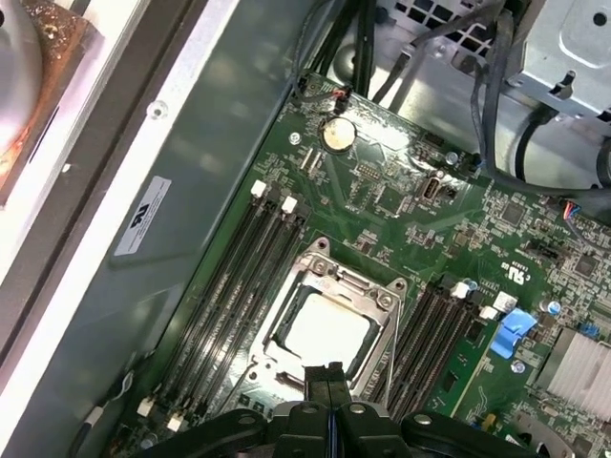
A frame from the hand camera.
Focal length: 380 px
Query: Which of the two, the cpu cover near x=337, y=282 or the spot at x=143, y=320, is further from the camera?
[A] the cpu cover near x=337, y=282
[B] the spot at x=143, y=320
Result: A
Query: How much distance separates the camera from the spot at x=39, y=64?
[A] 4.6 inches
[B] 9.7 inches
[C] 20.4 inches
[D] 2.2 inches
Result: B
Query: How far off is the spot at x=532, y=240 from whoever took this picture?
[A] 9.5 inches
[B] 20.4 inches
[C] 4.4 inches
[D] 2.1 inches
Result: A
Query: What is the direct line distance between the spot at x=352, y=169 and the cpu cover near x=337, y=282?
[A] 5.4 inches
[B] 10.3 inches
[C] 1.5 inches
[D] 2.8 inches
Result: D
